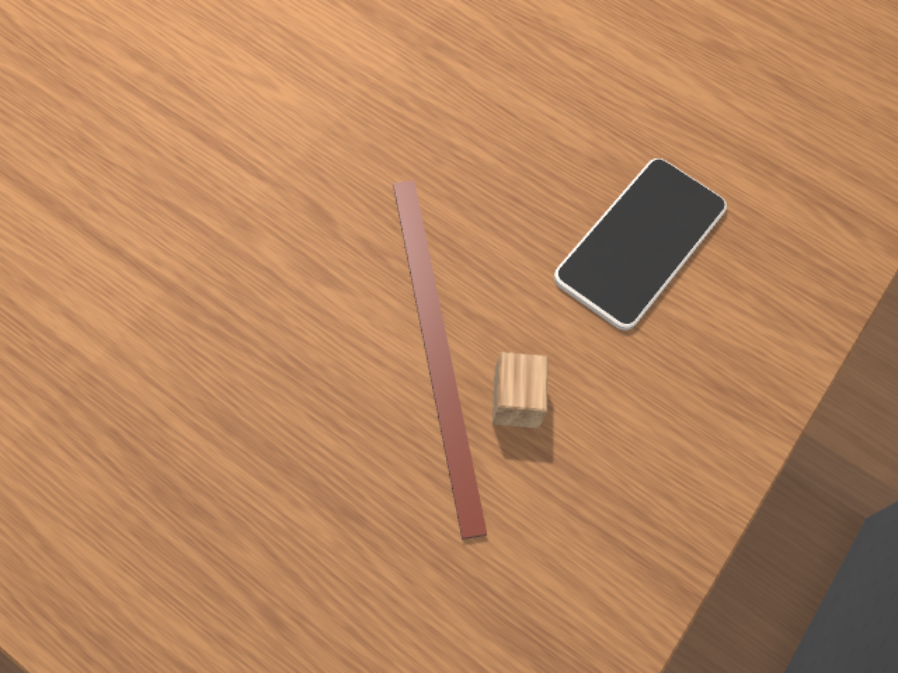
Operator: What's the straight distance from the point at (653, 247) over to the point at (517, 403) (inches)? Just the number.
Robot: 7.4
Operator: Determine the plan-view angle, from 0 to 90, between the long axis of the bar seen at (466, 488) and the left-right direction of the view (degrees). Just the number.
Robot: 79
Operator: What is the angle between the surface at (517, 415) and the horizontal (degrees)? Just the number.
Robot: 89
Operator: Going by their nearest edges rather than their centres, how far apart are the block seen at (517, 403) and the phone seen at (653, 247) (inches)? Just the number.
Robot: 2.7
